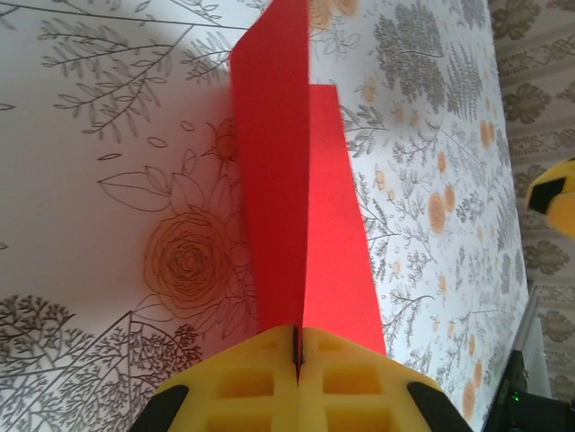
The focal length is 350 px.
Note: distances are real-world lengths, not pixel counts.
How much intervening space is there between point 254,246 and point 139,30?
3.77 inches

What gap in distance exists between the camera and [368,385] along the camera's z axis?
71 mm

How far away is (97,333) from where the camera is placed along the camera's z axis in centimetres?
11.4

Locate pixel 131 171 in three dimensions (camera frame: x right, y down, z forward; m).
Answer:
(-0.057, -0.016, 0.125)

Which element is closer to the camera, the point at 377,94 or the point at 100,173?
the point at 100,173

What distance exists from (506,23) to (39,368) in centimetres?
74.8

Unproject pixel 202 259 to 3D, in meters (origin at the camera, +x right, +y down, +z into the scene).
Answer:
(-0.036, 0.018, 0.144)

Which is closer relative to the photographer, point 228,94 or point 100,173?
point 100,173

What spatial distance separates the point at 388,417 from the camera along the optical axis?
0.189 feet

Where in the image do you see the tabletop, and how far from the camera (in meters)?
(89, 162), 0.115 meters

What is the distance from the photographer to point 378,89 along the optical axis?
0.862ft

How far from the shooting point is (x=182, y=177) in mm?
140

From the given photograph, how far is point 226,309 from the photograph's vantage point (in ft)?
0.496

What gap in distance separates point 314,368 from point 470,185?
40.5 centimetres

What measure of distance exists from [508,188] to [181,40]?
572 millimetres

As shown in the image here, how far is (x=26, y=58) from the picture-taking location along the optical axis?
4.11 inches

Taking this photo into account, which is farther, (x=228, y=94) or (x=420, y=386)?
(x=228, y=94)

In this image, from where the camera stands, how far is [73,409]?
0.352ft
